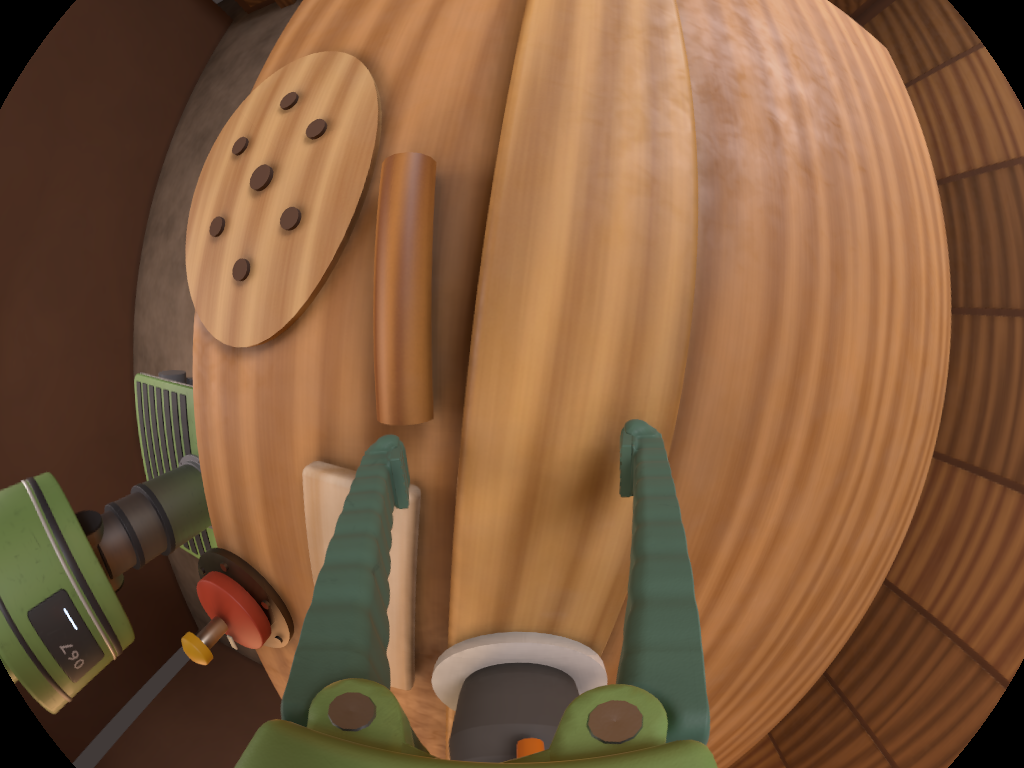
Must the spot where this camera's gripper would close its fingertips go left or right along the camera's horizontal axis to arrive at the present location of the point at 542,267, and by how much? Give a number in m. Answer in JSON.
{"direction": "right", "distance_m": 0.020}

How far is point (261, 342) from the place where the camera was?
265mm

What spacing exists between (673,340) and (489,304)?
0.132 m

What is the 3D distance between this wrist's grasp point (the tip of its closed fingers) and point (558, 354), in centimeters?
7.6

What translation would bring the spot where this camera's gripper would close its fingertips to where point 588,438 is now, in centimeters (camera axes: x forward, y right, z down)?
(1.3, 5.4, -1.0)

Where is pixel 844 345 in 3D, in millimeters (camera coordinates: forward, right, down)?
(259, 363, -42)

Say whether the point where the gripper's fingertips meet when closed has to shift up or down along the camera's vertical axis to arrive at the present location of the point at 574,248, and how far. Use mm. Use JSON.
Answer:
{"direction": "up", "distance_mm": 141}

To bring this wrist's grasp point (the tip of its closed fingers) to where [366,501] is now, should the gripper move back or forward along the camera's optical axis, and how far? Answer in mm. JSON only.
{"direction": "back", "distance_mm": 91}

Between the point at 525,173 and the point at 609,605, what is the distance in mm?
359

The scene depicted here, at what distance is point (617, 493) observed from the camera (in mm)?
247

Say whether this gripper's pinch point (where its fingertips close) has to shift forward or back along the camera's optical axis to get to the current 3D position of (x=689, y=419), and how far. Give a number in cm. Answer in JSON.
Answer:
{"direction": "forward", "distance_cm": 4.5}

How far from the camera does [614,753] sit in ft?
0.098

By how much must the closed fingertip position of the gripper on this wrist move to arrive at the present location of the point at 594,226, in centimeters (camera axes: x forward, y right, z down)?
(-0.7, 5.7, -15.8)

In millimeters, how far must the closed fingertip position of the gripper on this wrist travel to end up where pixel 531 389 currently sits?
48

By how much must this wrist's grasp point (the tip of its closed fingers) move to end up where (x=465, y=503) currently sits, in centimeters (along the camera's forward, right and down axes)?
(2.3, -3.5, 4.1)

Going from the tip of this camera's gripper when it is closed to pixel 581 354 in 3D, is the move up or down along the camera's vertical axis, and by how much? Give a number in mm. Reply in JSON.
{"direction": "up", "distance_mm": 69}

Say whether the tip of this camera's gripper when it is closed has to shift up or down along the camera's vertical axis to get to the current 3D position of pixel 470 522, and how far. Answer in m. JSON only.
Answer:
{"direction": "down", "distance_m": 0.057}

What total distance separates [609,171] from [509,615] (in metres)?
0.372

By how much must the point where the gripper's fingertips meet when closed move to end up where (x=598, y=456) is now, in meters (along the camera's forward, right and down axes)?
(0.015, 0.062, 0.003)

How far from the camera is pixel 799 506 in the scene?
0.284 m
